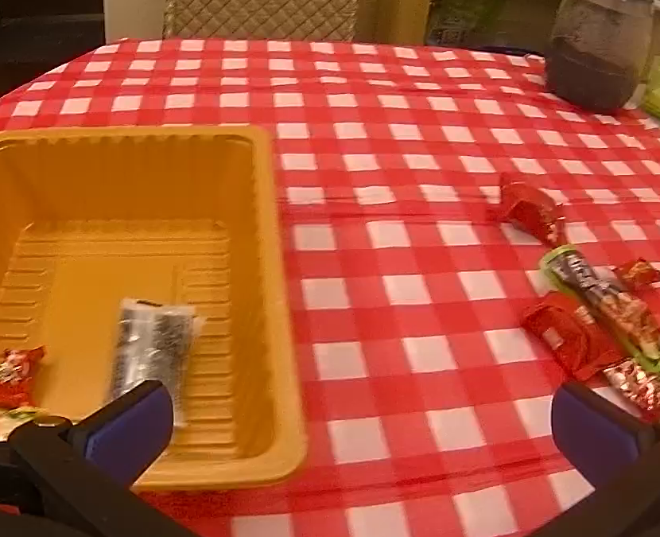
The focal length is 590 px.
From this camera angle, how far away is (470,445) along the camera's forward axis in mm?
304

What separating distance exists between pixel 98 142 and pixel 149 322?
0.487 ft

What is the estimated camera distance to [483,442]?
0.306 m

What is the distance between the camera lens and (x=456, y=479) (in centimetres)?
28.8

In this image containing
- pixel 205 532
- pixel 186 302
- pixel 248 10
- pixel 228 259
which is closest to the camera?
pixel 205 532

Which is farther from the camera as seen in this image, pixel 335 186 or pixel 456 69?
pixel 456 69

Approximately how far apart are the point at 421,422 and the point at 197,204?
0.723 feet

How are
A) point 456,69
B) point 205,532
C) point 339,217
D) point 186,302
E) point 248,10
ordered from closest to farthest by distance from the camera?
1. point 205,532
2. point 186,302
3. point 339,217
4. point 456,69
5. point 248,10

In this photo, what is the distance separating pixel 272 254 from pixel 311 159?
0.704ft

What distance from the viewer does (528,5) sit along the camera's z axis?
1451mm

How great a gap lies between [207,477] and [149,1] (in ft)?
4.784

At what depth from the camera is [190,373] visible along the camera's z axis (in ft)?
1.065

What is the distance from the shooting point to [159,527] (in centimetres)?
6.8

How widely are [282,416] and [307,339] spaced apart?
11.9cm

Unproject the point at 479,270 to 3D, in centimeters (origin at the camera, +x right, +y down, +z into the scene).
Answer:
(10.7, 0.1, 41.5)

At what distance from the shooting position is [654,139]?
2.022 ft

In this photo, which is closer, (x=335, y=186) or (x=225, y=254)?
(x=225, y=254)

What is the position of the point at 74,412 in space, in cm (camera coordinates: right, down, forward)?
(-13.9, 7.9, 29.5)

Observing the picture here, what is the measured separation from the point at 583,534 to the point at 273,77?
0.631 meters

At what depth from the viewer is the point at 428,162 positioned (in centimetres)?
52.2

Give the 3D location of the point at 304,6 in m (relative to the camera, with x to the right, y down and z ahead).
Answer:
(-0.060, -0.574, 1.216)

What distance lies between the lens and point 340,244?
422mm
